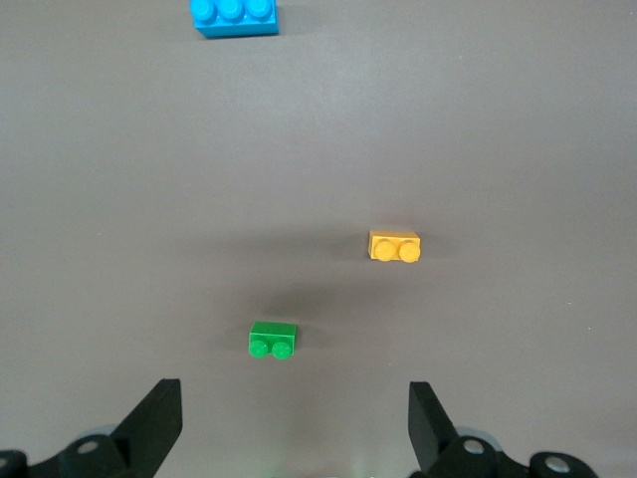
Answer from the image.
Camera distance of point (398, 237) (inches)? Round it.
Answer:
It's 20 inches away.
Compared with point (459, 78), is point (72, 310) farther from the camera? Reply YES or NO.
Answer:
YES
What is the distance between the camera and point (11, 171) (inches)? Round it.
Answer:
20 inches, roughly.
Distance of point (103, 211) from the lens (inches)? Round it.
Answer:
Its depth is about 21 inches.
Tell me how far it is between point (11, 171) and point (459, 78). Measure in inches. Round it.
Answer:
24 inches or so.
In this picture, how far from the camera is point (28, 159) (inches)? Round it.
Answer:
Close to 20 inches.
